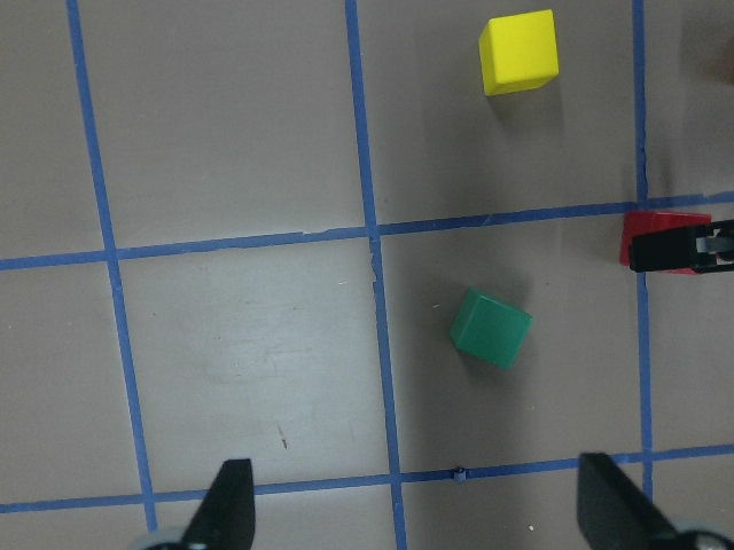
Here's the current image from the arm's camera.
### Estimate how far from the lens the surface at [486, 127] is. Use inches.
roughly 18.4in

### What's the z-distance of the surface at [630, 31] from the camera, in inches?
roughly 17.9in

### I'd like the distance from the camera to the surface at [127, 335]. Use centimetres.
roughly 49.6cm

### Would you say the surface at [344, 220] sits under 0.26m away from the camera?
nope

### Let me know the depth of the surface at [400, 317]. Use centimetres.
roughly 49.1cm

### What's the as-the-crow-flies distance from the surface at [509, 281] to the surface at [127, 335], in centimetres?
roughly 35.8cm

